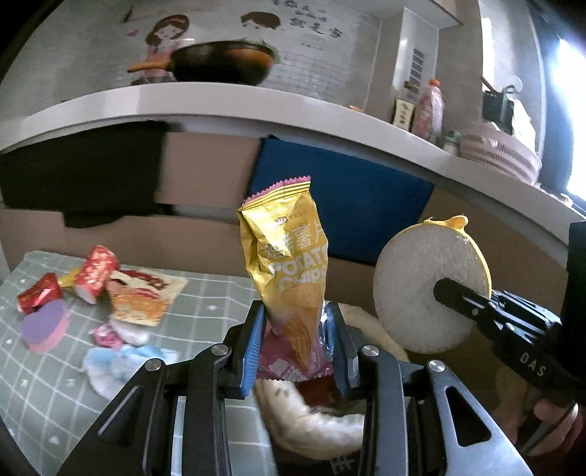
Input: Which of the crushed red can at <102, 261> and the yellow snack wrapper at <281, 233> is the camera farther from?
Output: the crushed red can
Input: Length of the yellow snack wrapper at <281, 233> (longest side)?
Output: 3.0 inches
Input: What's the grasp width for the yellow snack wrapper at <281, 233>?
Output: 1.4 inches
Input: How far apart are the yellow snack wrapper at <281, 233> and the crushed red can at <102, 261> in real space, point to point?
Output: 13.7 inches
